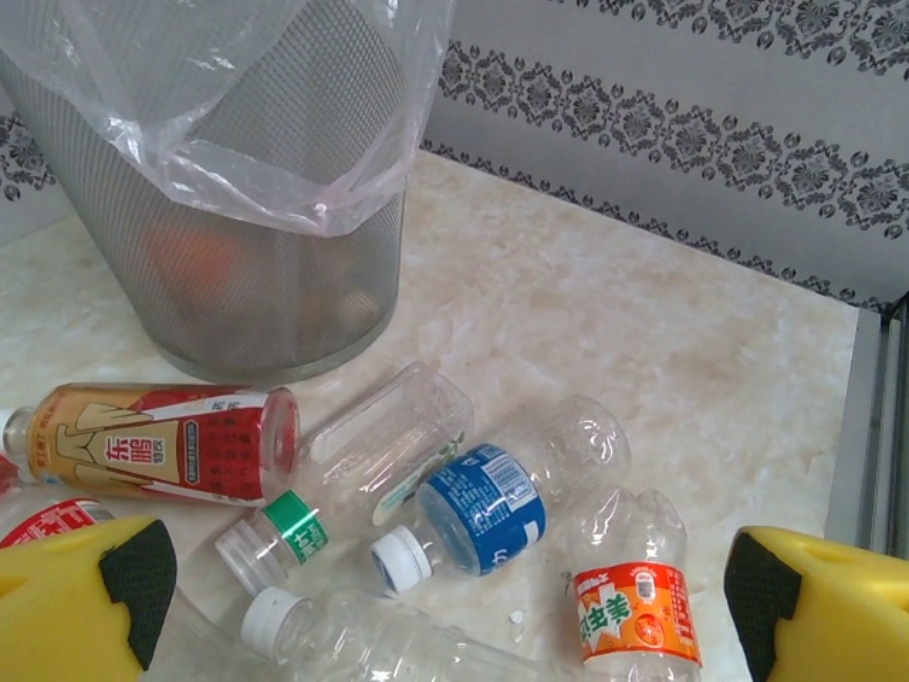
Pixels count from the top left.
Hey, are your fingertips off to the right of the blue-labelled bottle located at (493, 500)?
Answer:
No.
Getting the blue-labelled bottle located at (493, 500) to the red-labelled bottle located at (216, 444) means moving it which way on screen, right or left?
Answer:
Left.
If the camera-carrying gripper advances 90 millimetres, do the fingertips stop short of the point even with the blue-labelled bottle located at (493, 500)?
Answer:
Yes.
